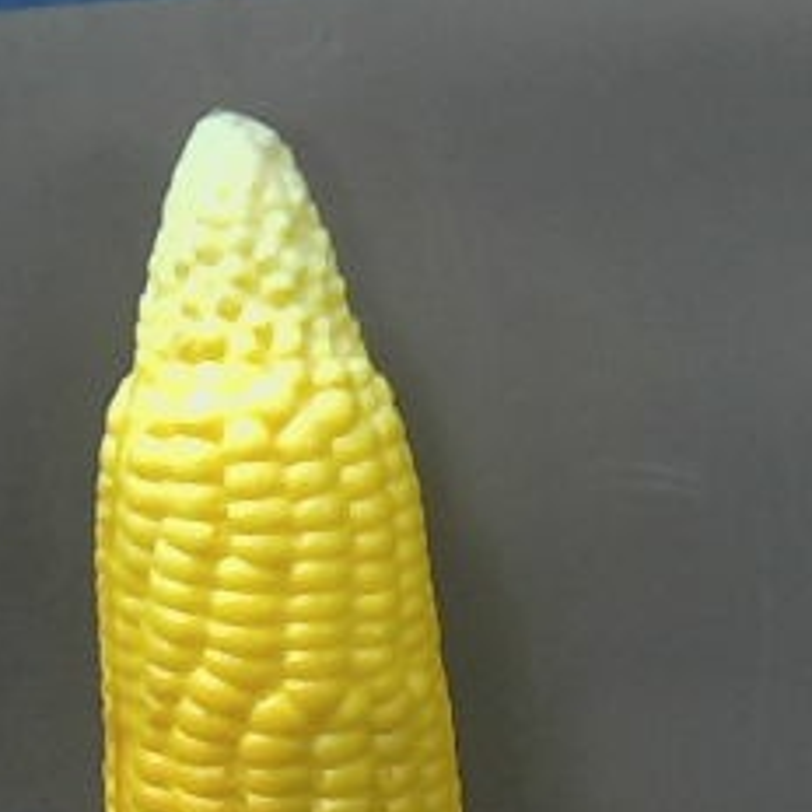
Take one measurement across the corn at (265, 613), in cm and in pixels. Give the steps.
Real size ≈ 4.1 cm
Edges: (104, 623), (432, 603)
Size in the image = √((432 - 104)² + (623 - 603)²) = 329 px
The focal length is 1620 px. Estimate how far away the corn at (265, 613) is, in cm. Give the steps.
Depth = focal length · real size / size in the image = 1620 · 4.1 / 329 = 20.2 cm
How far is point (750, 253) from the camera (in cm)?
23.2
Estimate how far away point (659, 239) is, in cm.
23.1
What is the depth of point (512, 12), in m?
0.222
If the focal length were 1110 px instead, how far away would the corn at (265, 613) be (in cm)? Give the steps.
Depth = focal length · real size / size in the image = 1110 · 4.1 / 329 = 13.8 cm
